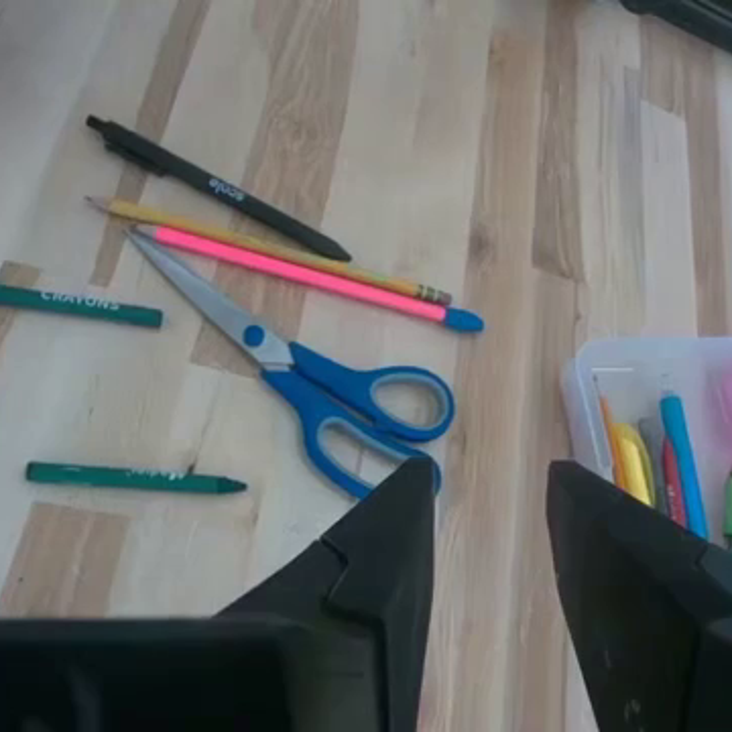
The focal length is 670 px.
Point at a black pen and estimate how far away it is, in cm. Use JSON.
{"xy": [141, 151], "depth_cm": 32.8}
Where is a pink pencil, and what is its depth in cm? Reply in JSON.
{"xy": [458, 318], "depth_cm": 36.8}
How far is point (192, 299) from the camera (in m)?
0.318
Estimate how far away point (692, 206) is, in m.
0.492
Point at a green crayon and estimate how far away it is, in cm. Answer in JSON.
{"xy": [88, 306], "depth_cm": 29.6}
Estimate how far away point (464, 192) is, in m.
0.410
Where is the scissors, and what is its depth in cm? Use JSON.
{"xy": [328, 389], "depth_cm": 32.4}
